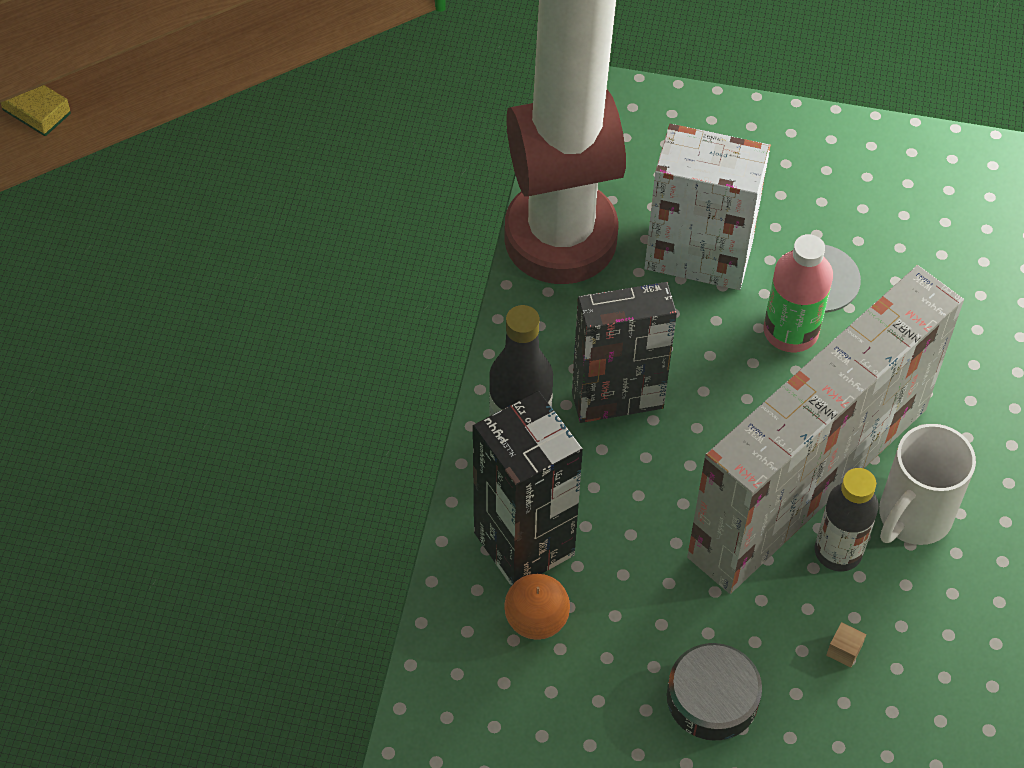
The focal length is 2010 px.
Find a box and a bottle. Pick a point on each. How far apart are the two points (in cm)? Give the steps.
Box: pixel (821, 428), depth ~ 179.3 cm
Bottle: pixel (847, 521), depth ~ 185.7 cm
Offset across the image ~ 9.4 cm
Depth offset = 185.7 - 179.3 = 6.4 cm
Total distance = sqrt(offset across the image**2 + depth offset**2) = sqrt(9.4**2 + 6.4**2) = 11.4 cm
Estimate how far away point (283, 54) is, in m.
3.234
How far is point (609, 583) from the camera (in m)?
1.926
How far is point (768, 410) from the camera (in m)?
1.802
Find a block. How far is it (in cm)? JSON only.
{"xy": [846, 644], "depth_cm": 186.5}
